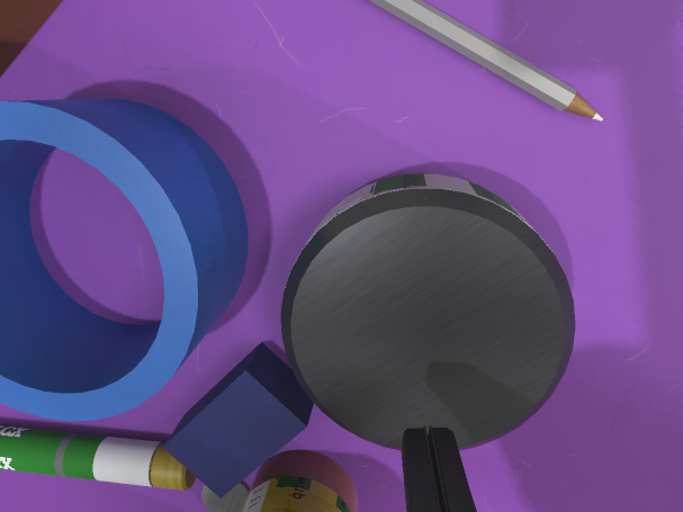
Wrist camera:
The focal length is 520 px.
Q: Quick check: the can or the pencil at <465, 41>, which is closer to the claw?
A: can
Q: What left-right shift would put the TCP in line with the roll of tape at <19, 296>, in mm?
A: 133 left
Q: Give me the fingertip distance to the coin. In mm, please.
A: 129
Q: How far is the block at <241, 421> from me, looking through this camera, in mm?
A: 183
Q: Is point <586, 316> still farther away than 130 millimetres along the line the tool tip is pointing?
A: No
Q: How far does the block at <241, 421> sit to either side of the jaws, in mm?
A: 54 left
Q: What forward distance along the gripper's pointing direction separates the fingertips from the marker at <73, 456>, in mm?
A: 42
